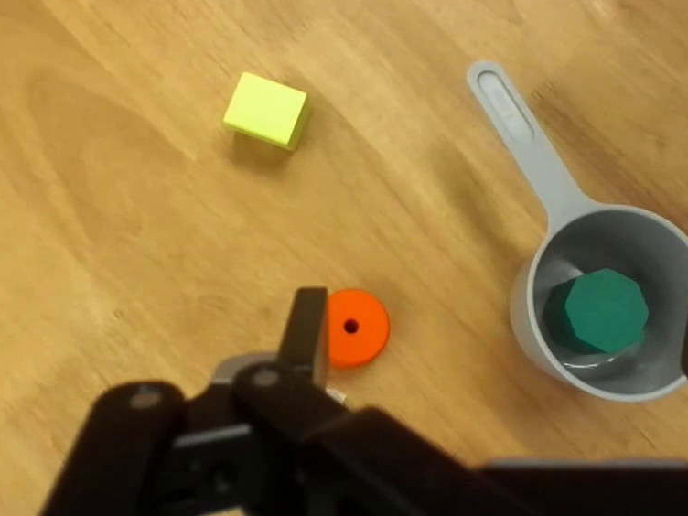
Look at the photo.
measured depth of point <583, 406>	0.34 m.
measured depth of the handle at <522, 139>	0.30 m.
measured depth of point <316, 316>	0.14 m.
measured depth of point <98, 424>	0.10 m.
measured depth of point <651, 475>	0.09 m.
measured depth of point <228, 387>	0.12 m.
